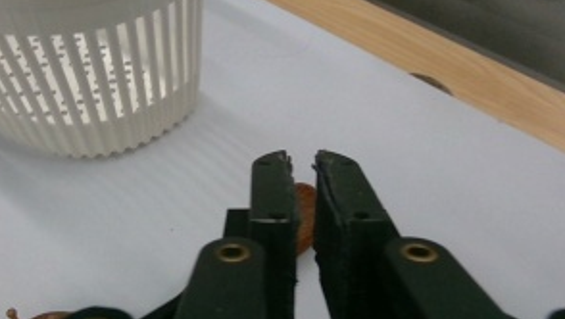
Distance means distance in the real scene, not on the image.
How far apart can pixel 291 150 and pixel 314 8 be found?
186 millimetres

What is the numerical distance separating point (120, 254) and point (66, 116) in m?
0.07

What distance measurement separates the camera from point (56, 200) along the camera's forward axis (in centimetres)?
20.2

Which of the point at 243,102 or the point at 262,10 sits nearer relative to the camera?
the point at 243,102

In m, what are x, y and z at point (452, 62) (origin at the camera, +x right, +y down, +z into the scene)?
(0.141, -0.081, 0.353)

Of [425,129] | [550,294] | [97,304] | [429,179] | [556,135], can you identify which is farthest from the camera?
[556,135]

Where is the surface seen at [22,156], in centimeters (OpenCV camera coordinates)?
(-13.7, -0.2, 21.4)

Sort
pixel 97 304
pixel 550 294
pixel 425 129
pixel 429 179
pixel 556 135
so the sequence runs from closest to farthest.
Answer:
pixel 97 304
pixel 550 294
pixel 429 179
pixel 425 129
pixel 556 135

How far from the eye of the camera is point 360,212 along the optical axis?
3.03 inches

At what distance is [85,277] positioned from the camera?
7.12 inches

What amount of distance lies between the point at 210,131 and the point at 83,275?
4.05 inches

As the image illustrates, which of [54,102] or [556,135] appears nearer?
[54,102]

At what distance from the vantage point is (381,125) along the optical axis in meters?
0.27

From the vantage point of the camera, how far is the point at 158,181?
217 mm

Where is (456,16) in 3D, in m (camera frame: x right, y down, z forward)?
(0.632, -0.521, 1.542)

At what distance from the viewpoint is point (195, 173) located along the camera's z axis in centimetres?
22.4

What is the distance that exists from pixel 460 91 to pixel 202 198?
8.85 inches

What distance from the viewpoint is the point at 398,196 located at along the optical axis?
233 millimetres

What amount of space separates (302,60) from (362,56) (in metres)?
0.05

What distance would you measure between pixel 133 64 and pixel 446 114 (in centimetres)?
19.9

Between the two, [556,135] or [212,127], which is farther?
[556,135]

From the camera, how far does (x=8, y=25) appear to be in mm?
147

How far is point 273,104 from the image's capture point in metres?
0.26
